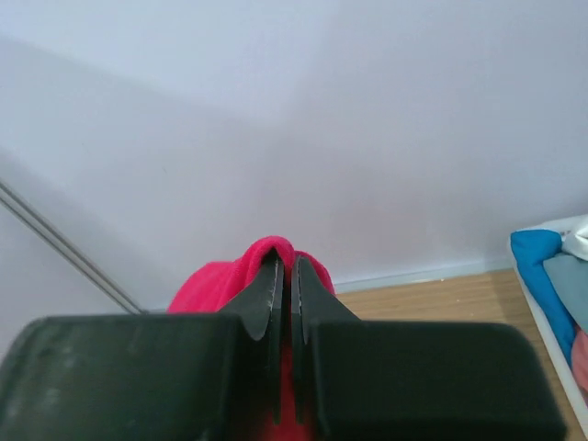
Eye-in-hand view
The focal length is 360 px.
Q1. Is the point at x=27, y=55 or the point at x=418, y=358 the nearer one? Tell me briefly.
A1. Closer: the point at x=418, y=358

Q2. Farther one, the point at x=30, y=120 or the point at x=418, y=33? Tell me briefly.
A2. The farther one is the point at x=30, y=120.

Q3. The point at x=235, y=39 or the point at x=161, y=236, farther from camera? Tell me briefly.
A3. It's the point at x=161, y=236.

Q4. If I'm looking through this camera, how far away is the point at x=536, y=288, in millimetres? No need to be exact. Tell me briefly.
A4. Estimated at 497 mm.

Q5. Find the real distance, not the image one, between the point at x=161, y=236 and the point at x=30, y=120. (Unit: millimetres) No need to be exact. Tell me briefly.
A5. Around 326 mm.

Q6. Roughly how far is the point at x=418, y=33 from the point at x=418, y=358 in the actual scene, in millimetres? No need to be exact. Tell me briefly.
A6. Around 519 mm, point to point.

Q7. Compute the norm of the vector from the point at x=27, y=55 to the point at x=536, y=288. (Unit: millimetres) No need to be exact. Tell me briefly.
A7. 844 mm or so.

